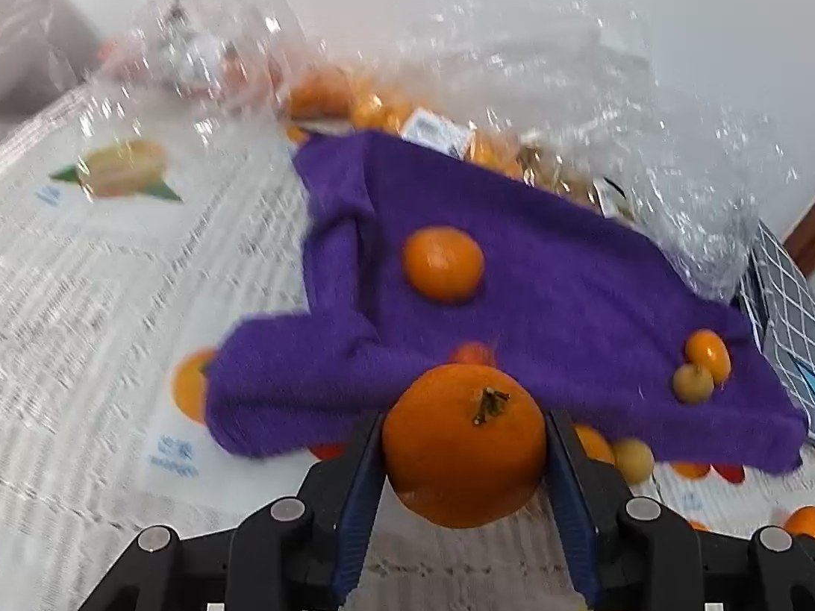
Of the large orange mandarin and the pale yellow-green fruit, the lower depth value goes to the large orange mandarin.
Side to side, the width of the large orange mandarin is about 4cm.
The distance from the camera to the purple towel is 31cm.
